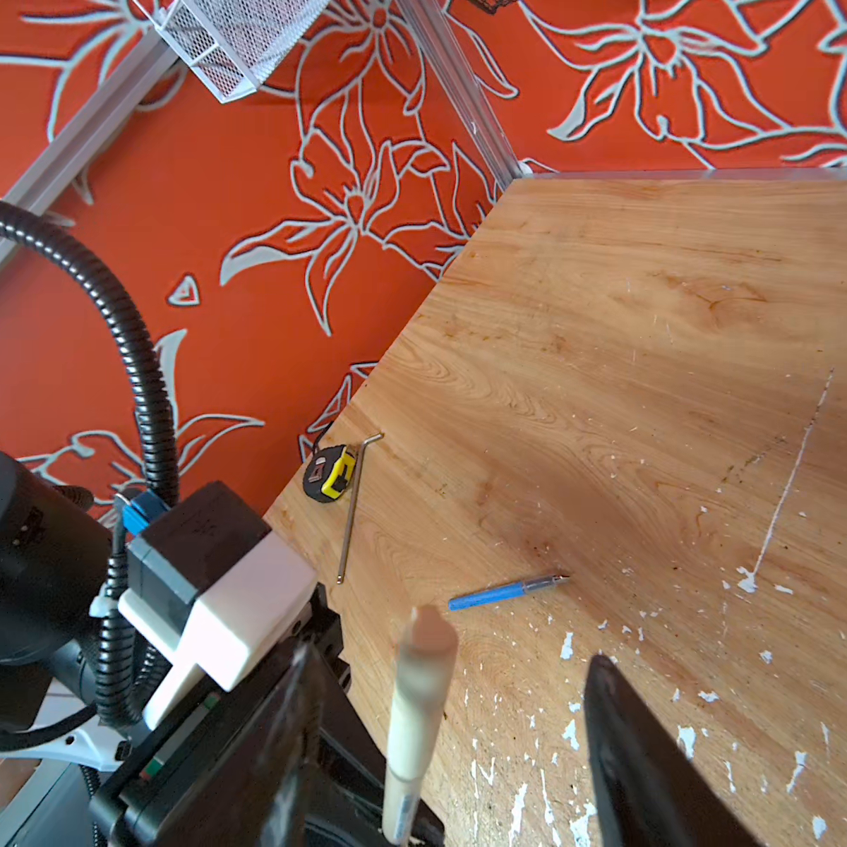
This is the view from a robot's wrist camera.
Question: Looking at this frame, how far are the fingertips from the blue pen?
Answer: 34.6 cm

